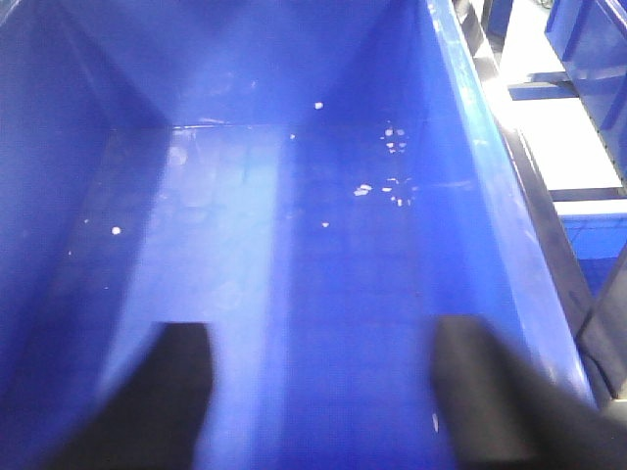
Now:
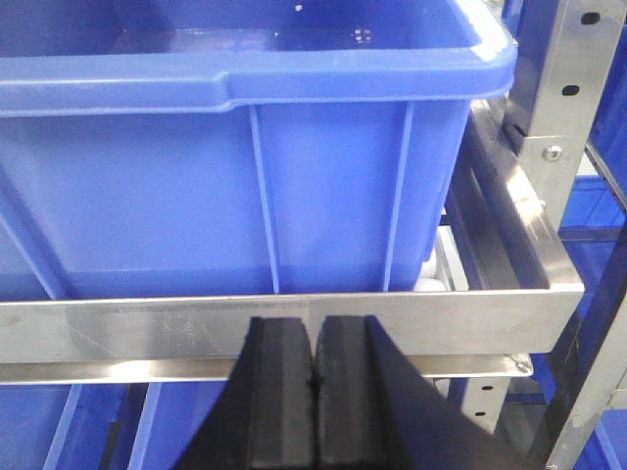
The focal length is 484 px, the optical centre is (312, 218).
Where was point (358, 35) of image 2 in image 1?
[389, 139]
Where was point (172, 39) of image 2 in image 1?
[173, 140]
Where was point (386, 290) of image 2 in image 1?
out of view
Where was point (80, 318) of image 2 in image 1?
out of view
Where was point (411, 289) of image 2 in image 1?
out of view
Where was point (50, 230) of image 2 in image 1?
out of view
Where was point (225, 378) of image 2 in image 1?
out of view
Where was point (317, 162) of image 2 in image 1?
out of view
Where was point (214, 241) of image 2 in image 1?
out of view
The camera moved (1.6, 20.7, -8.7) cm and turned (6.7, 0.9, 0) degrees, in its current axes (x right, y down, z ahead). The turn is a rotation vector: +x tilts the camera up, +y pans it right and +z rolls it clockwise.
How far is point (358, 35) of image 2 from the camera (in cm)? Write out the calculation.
Match in image 1: (389, 139)
Lens distortion: small
Corrected for the turn = (389, 139) rotated by (-6.7, -0.9, 0) degrees = (380, 196)
Parallax in y = 196 - 35 = 161 px
Pixels from centre = 196 - 218 = -22 px
Depth = (focal length * move down - pixels from centre * move ahead) / parallax = (484 * 20.7 - (-22) * (-8.7)) / 161 = (10018.8 - 191.4) / 161 = 9827.4 / 161 = 61.0 cm
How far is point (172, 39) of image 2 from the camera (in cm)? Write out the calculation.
Match in image 1: (173, 140)
Lens distortion: small
Corrected for the turn = (173, 140) rotated by (-6.7, -0.9, 0) degrees = (166, 197)
Parallax in y = 197 - 39 = 158 px
Pixels from centre = 197 - 218 = -21 px
Depth = (focal length * move down - pixels from centre * move ahead) / parallax = (484 * 20.7 - (-21) * (-8.7)) / 158 = (10018.8 - 182.7) / 158 = 9836.1 / 158 = 62.3 cm
